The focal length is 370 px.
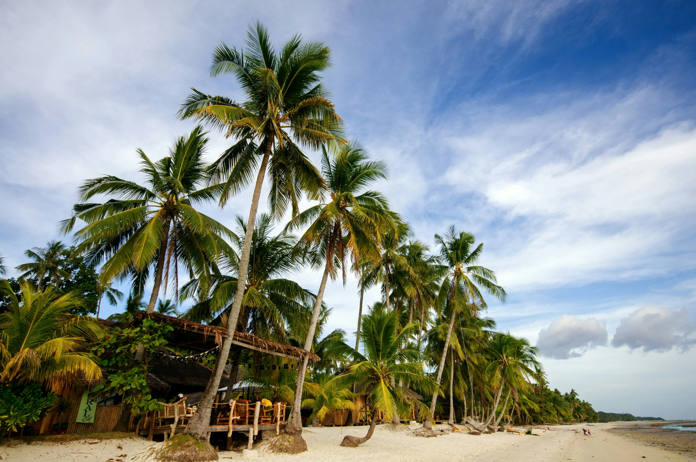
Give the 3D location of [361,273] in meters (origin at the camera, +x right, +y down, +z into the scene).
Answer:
(0.63, 2.06, 18.05)

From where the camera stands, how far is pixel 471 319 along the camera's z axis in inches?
1168

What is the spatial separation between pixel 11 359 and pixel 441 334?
21731 millimetres

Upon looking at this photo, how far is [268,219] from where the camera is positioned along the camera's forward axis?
17.0 metres

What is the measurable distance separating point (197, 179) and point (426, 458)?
12.8 meters

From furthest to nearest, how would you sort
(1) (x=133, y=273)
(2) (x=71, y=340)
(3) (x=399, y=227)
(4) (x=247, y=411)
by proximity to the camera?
(3) (x=399, y=227), (1) (x=133, y=273), (4) (x=247, y=411), (2) (x=71, y=340)

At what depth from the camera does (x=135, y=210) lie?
11.9 metres

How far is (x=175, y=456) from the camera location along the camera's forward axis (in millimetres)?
8680

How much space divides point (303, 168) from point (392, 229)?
4.30m

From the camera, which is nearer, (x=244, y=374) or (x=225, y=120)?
(x=225, y=120)

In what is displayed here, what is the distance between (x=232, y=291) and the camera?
14578mm

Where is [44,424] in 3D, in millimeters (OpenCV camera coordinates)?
(-8727, 5556, 10680)

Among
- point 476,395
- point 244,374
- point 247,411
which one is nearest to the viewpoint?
point 247,411

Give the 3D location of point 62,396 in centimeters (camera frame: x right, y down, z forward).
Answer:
(-864, 502, 1124)

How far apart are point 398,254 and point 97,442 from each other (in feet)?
55.9

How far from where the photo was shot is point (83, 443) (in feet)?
32.0

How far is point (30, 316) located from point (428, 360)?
1344 centimetres

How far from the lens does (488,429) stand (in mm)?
25156

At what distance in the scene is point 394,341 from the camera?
13625 mm

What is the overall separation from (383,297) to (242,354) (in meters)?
10.5

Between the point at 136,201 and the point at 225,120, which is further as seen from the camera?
the point at 136,201

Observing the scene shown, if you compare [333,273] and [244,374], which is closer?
[333,273]

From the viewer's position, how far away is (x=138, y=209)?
11938 millimetres
